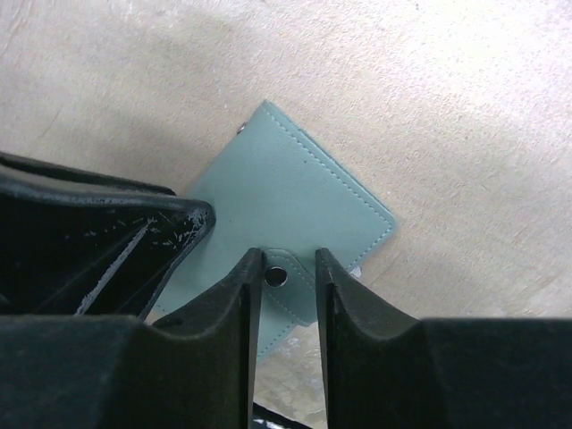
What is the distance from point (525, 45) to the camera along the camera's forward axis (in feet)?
0.443

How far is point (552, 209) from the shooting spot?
151mm

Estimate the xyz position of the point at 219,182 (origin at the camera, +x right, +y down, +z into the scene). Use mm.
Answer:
(-32, -16, 154)

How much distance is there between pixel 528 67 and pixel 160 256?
0.524ft

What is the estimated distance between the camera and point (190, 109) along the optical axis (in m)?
0.153

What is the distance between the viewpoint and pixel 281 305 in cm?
16.7

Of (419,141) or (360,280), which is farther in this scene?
(360,280)

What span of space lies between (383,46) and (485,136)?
2.22 inches

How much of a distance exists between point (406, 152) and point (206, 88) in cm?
9.0

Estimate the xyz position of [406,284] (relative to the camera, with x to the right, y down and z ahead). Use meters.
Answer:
(0.055, 0.031, 0.167)

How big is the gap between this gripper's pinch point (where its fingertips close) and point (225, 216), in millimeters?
34

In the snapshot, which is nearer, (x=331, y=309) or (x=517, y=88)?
(x=331, y=309)

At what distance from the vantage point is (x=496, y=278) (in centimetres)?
16.2

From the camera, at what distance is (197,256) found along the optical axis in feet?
0.544

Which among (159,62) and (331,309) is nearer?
(331,309)

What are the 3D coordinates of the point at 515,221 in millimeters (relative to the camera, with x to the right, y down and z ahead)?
(99, 1, 154)

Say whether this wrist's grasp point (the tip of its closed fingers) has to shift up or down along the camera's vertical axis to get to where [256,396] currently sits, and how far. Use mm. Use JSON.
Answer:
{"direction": "down", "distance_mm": 83}

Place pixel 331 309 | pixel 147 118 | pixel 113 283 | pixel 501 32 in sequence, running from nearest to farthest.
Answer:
pixel 331 309
pixel 113 283
pixel 501 32
pixel 147 118

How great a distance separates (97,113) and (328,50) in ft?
0.347

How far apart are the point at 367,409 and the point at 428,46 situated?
134 millimetres

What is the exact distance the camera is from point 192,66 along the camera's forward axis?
0.486ft

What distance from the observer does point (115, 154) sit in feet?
0.532

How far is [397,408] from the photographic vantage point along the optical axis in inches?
1.82

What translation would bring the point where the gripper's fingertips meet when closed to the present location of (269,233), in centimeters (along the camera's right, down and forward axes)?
(-0.9, -0.9, 0.8)

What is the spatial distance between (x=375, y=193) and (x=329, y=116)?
0.129 ft

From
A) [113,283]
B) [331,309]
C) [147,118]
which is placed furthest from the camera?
[147,118]

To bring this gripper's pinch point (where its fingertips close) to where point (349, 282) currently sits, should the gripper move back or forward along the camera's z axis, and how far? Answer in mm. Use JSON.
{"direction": "back", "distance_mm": 46}
